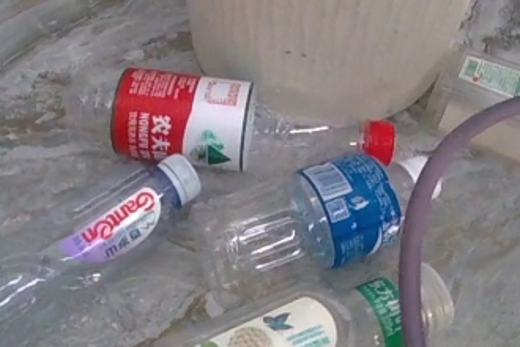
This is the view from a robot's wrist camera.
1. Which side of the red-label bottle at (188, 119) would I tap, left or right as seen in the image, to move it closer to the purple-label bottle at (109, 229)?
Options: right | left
right
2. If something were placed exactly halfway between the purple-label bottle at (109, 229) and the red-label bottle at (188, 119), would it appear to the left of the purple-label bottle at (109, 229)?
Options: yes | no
no
